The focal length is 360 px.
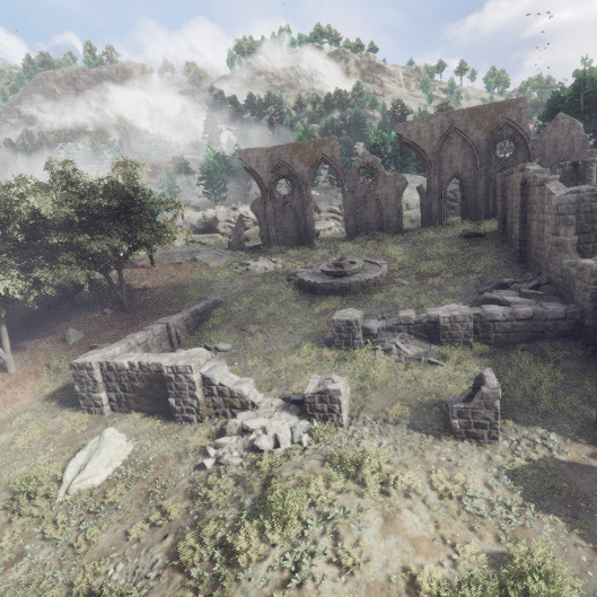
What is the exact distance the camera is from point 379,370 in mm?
14165

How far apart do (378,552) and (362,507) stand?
3.48 ft

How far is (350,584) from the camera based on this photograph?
7410mm

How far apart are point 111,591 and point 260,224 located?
3157cm

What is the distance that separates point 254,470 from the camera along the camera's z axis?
10.7 metres

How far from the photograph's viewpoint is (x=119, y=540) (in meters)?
9.83

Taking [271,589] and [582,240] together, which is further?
[582,240]

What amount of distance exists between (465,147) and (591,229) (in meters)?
18.2

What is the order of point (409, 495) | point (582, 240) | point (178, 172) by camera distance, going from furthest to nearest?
point (178, 172) > point (582, 240) > point (409, 495)

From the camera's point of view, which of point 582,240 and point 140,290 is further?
point 140,290

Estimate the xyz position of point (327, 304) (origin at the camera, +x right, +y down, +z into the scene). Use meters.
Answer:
(1.74, 0.32, 21.29)

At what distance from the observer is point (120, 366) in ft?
47.8

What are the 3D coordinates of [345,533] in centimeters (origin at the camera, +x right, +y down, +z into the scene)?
(110, 540, 833)

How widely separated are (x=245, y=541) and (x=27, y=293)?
57.0 feet

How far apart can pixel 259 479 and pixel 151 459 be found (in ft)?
15.3

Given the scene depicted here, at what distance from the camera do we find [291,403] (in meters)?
13.4

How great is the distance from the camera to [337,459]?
33.0 feet

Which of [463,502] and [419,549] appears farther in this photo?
[463,502]

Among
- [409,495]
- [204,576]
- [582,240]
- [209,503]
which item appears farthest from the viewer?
[582,240]

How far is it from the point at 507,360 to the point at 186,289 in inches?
876

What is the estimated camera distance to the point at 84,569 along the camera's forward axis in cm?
925

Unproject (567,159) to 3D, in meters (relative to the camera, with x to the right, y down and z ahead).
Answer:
(22.16, -11.46, 29.40)

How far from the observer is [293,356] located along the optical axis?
16.8 meters
